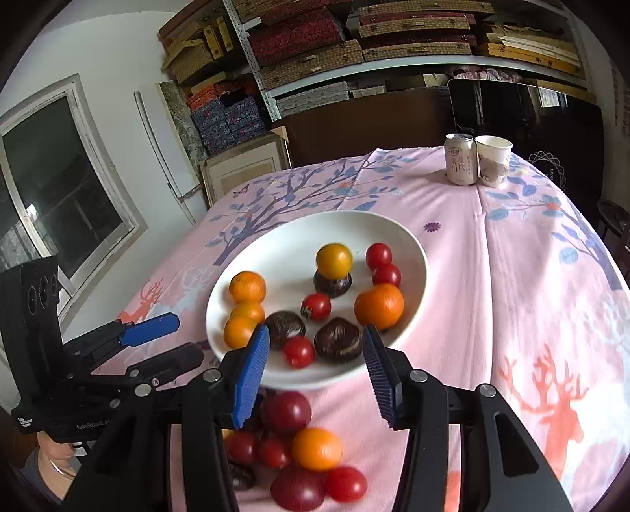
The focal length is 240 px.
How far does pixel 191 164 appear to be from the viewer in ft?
4.521

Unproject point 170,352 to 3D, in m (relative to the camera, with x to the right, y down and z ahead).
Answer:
(-0.093, 0.053, 0.127)

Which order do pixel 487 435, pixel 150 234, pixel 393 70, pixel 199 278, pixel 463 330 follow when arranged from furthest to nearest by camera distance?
pixel 150 234 > pixel 393 70 > pixel 199 278 > pixel 463 330 > pixel 487 435

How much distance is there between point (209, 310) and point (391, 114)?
1137 millimetres

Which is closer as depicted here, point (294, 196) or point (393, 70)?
point (294, 196)

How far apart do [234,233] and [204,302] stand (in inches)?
7.52

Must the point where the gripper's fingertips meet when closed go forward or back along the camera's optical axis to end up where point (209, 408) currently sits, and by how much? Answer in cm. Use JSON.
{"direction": "back", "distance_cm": 7.0}

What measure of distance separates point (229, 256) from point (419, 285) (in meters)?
0.330

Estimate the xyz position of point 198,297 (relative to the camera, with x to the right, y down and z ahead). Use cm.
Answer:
(-19.2, 4.7, 35.7)

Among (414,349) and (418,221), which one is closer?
(414,349)

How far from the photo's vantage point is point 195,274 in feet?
1.344

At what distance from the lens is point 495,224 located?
0.272 metres

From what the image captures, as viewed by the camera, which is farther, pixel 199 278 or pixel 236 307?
pixel 199 278

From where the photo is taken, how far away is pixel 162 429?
0.183 ft

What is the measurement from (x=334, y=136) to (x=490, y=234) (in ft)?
3.502

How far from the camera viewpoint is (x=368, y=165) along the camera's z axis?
542 millimetres

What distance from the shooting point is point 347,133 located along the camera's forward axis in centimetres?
108.1

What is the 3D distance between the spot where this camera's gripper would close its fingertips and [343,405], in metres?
0.096

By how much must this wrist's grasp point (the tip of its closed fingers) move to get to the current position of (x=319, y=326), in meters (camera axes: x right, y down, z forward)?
(0.001, 0.022, 0.113)

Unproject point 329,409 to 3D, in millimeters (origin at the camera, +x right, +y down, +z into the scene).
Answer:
(10, 119, 182)

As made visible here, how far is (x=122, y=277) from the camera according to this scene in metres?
0.994

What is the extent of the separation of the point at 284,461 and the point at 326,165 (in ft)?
2.143

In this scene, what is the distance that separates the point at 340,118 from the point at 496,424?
1.280 metres

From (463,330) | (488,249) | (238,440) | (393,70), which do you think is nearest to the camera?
(238,440)

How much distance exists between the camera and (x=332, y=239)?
34.4 centimetres

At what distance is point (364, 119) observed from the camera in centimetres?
100.9

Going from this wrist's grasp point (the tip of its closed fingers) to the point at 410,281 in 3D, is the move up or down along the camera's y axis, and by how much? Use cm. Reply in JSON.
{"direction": "up", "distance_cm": 2.4}
